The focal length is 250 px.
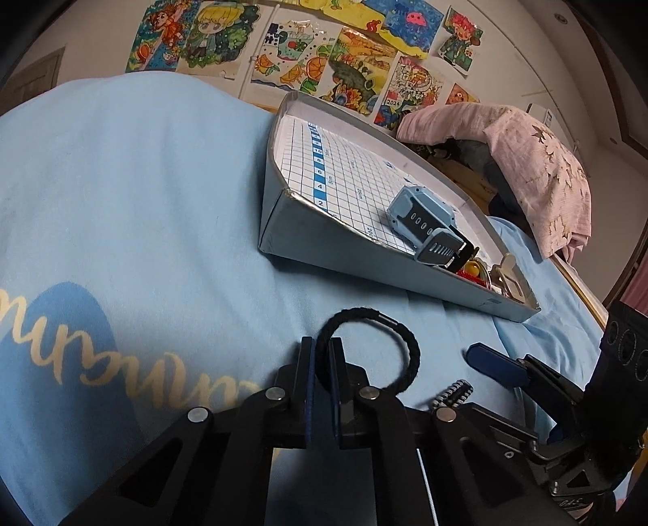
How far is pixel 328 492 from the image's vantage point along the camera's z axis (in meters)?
0.066

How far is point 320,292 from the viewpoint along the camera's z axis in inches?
4.68

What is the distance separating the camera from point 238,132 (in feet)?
0.482

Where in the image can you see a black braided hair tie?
[400, 352]

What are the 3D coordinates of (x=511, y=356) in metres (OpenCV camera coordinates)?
(0.175, 0.068, 0.173)

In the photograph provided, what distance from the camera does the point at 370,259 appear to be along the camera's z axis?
0.379 feet

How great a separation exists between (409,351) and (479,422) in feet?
0.180

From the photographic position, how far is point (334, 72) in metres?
0.717

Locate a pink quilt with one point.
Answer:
(538,161)

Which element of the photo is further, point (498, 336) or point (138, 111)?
point (498, 336)

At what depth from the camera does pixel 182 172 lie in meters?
0.102

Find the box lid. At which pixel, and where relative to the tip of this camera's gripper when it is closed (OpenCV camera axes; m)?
(344,247), offset (0.011, -0.050, -0.022)

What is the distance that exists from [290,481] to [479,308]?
190 millimetres

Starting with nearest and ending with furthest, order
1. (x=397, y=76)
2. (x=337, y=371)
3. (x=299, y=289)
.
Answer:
(x=337, y=371) < (x=299, y=289) < (x=397, y=76)

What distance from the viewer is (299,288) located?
0.115 meters

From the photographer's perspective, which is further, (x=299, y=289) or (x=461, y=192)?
(x=461, y=192)

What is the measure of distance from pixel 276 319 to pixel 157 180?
0.085 metres

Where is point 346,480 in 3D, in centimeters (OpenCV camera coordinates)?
(1.0, 7.4, 7.1)

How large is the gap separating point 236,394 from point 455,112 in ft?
3.035

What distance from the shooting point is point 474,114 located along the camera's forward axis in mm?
505
